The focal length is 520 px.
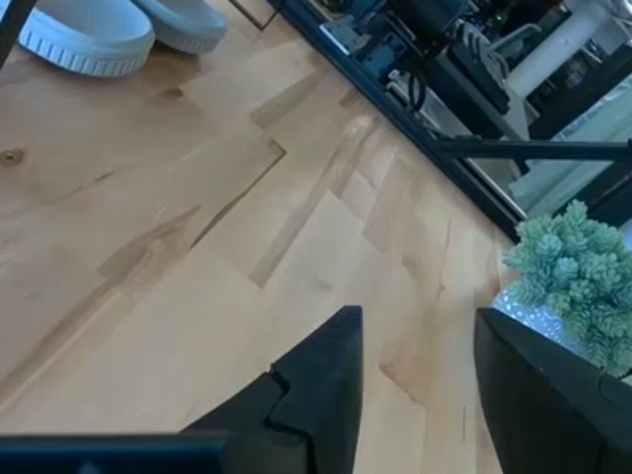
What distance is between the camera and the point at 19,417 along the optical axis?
18.3cm

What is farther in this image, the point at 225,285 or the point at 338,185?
the point at 338,185

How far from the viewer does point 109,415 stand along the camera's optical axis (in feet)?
0.661

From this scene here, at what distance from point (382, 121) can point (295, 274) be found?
38.8cm

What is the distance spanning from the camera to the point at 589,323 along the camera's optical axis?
1.301 ft

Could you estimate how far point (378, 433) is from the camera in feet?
0.941

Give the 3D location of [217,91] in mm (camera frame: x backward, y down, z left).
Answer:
(-415, -114, 76)

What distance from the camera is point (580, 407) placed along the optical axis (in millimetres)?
61

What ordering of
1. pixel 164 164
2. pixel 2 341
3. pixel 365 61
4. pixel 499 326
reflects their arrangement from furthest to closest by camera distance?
1. pixel 365 61
2. pixel 164 164
3. pixel 2 341
4. pixel 499 326

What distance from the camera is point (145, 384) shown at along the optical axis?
21.9cm

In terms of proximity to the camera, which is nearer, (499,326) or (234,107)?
(499,326)

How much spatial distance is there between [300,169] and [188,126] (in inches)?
3.97

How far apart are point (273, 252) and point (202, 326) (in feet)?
0.278

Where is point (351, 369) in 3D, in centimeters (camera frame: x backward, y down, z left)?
(-8.1, 2.1, -0.6)

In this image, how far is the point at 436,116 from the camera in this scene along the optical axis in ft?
2.494

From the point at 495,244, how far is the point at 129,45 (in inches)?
19.74

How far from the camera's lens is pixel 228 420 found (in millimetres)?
62

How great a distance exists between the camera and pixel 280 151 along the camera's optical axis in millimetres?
421

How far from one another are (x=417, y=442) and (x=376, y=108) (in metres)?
0.473

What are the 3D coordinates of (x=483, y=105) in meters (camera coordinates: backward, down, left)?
(-0.958, -0.252, -0.321)

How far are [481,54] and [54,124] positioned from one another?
3.153 feet

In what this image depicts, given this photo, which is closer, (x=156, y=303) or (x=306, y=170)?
(x=156, y=303)

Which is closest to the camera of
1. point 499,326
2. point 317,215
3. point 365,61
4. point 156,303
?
point 499,326
